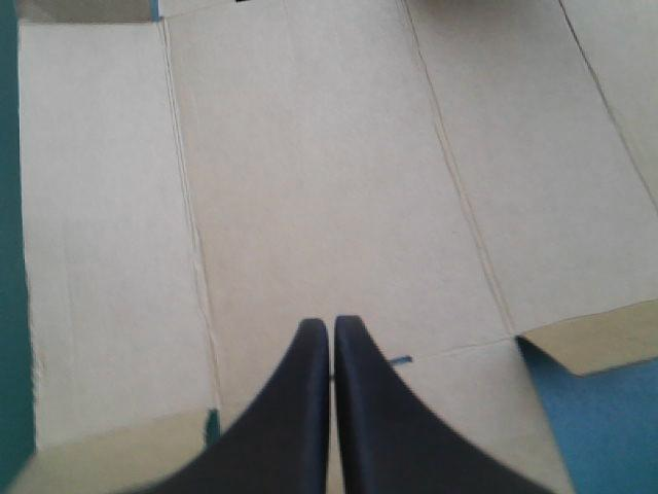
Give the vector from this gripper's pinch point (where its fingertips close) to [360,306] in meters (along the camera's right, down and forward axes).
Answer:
(0.020, 0.021, 0.194)

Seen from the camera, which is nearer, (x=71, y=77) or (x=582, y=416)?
(x=582, y=416)

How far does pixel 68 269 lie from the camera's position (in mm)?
339

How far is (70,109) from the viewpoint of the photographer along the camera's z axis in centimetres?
38.2

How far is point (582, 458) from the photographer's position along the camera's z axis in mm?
276

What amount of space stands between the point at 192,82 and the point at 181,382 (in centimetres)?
21.3

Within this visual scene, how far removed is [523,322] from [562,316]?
23 millimetres

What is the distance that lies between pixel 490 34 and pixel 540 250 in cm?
16.1

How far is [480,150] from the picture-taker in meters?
0.338

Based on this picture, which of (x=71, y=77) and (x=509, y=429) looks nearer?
(x=509, y=429)

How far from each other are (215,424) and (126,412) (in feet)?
0.181

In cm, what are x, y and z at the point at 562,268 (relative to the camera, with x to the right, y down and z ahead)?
(14.4, 2.8, 30.9)

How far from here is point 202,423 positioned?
11.51 inches

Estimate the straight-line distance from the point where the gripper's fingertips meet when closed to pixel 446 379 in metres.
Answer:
0.198

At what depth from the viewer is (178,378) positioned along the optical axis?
30.9 cm

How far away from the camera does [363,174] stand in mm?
341

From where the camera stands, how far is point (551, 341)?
292mm

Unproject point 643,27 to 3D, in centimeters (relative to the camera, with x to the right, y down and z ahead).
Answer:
(21.8, -13.3, 35.1)

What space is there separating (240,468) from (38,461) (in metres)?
0.299

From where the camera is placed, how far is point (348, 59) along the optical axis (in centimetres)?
37.3

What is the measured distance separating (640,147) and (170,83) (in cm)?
32.6

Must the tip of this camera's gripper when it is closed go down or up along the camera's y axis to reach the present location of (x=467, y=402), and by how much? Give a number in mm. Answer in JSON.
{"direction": "down", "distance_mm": 71}

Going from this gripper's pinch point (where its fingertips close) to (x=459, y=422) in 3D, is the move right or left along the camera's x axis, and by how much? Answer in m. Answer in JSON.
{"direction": "right", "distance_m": 0.074}

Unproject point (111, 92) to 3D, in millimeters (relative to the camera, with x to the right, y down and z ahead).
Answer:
(-160, -97, 385)
